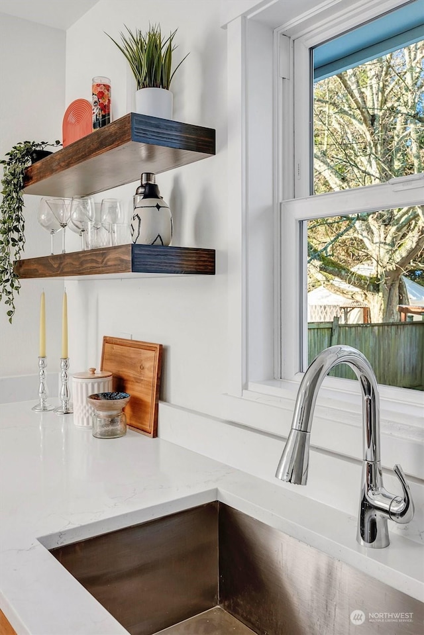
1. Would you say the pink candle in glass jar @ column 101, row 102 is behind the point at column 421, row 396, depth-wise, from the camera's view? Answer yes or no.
yes
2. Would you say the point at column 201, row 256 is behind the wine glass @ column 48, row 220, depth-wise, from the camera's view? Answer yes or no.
no
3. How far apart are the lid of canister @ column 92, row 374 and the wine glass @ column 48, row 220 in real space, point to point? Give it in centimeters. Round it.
50 cm
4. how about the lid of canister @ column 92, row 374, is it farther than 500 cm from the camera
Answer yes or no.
no
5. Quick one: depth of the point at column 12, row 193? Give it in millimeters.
2834 mm
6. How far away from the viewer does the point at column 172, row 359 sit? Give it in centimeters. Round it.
249 cm
